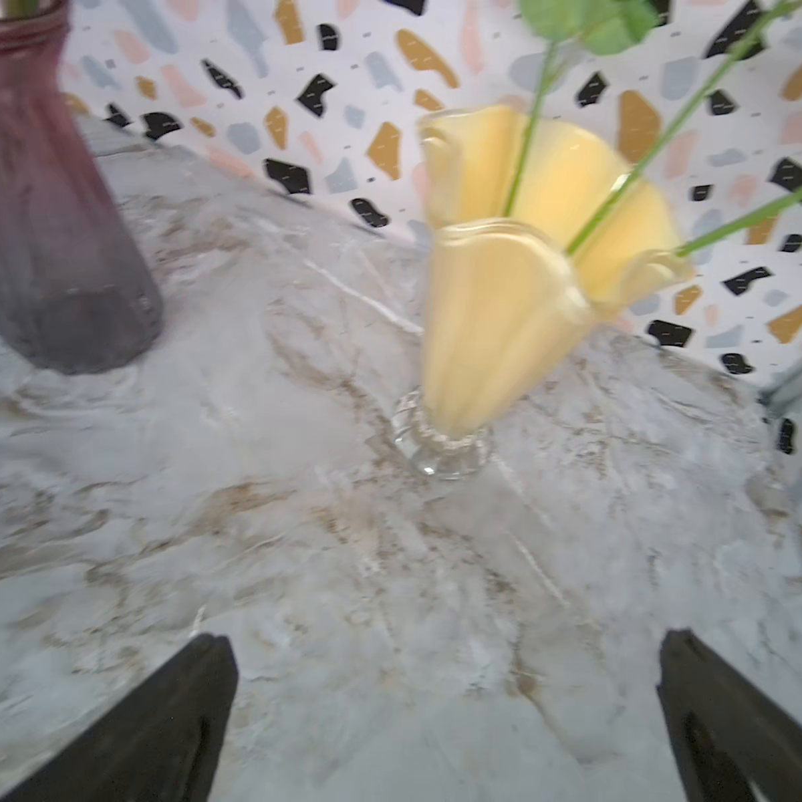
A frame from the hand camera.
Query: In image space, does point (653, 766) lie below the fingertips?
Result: yes
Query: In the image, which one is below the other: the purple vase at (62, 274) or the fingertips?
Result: the fingertips
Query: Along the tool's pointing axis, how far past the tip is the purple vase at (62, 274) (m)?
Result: roughly 0.219m
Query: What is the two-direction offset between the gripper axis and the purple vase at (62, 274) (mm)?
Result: 243mm to the left, then 27mm up
